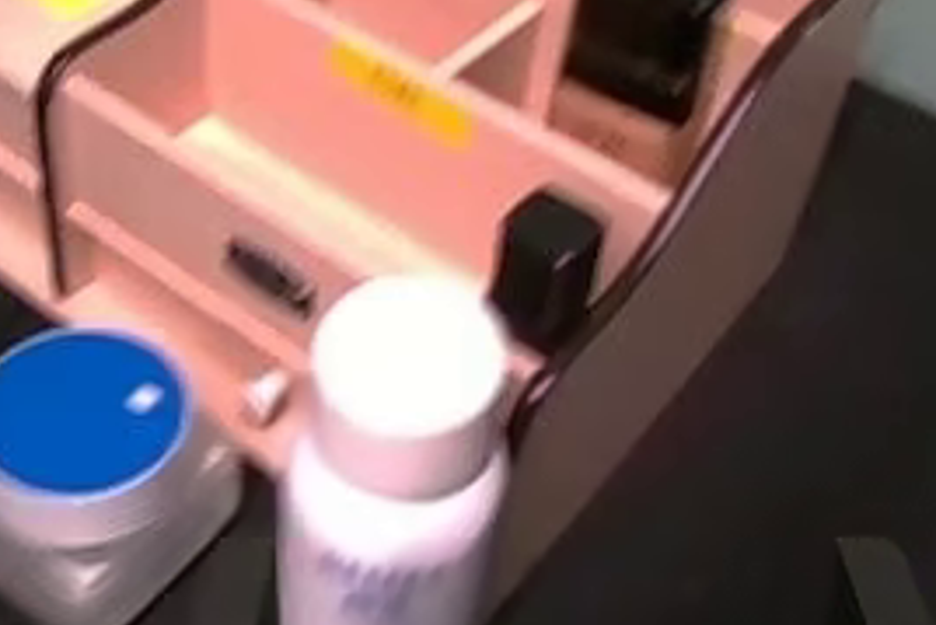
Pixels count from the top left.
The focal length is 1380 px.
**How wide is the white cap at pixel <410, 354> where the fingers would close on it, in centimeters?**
3.4 centimeters.

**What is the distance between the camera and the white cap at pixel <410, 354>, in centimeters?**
25.0 centimeters.

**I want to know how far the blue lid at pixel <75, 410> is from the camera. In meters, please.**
0.335 meters.

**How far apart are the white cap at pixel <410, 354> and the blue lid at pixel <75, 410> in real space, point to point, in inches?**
4.9 inches.

